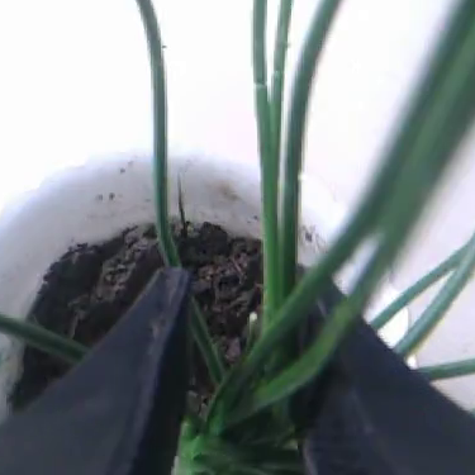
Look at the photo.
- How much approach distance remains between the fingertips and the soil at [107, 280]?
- 0.066 metres.
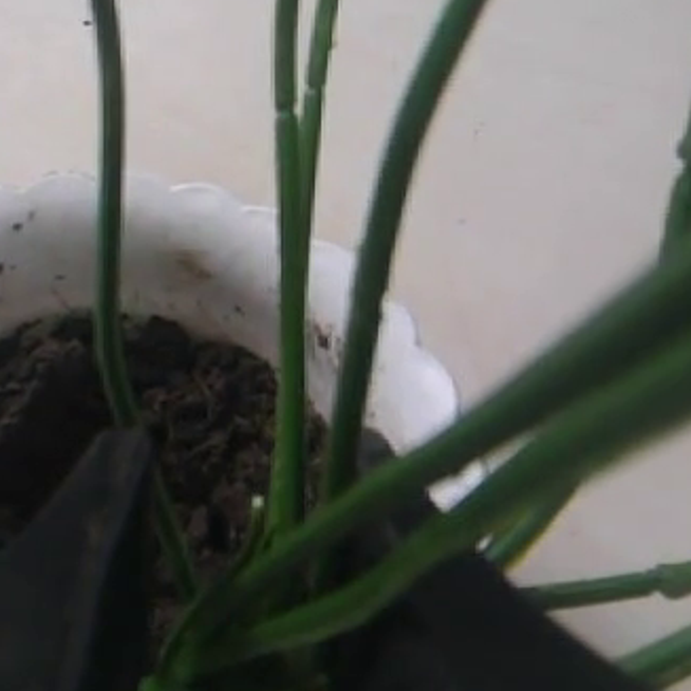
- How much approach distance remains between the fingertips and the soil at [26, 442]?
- 0.068 metres.
